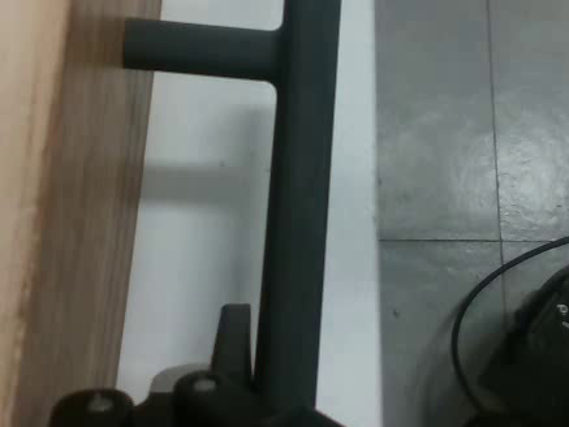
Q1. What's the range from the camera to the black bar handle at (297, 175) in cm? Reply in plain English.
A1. About 18.1 centimeters from the camera.

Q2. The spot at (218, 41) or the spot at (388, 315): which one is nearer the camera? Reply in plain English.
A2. The spot at (218, 41) sits closer.

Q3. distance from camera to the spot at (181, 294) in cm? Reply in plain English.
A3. I'd say 26.8 centimeters.

